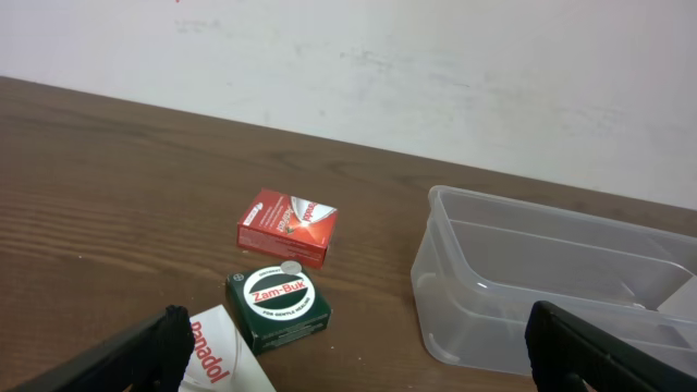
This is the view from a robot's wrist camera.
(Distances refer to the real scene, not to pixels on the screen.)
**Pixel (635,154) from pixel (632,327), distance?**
55.7 cm

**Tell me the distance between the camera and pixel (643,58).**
56.4 cm

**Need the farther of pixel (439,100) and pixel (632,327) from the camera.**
pixel (439,100)

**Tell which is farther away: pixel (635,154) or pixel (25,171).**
pixel (635,154)

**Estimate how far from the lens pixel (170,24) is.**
51.6 cm

